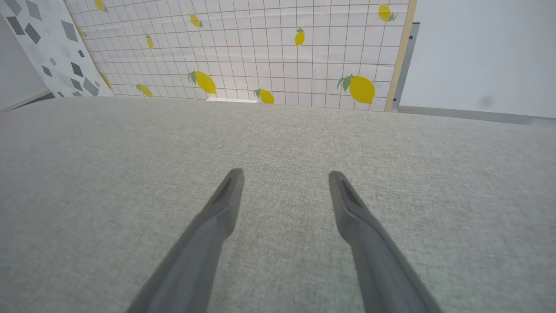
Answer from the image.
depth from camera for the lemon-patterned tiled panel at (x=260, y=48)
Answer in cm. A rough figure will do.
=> Depth: 70 cm.
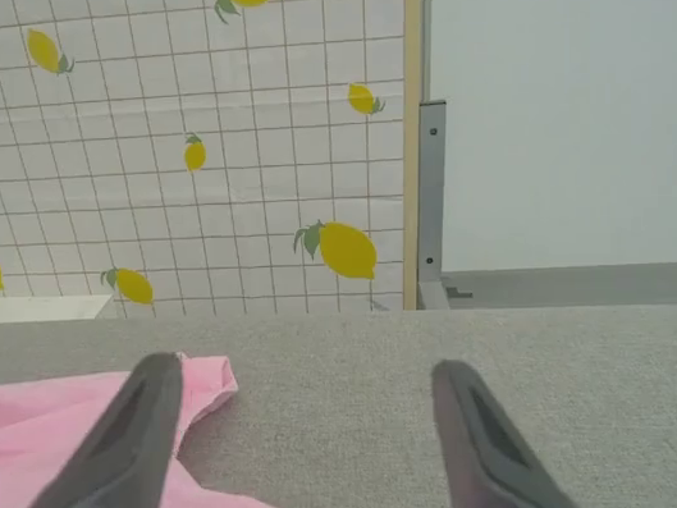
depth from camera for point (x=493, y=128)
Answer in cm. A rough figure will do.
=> Depth: 101 cm.
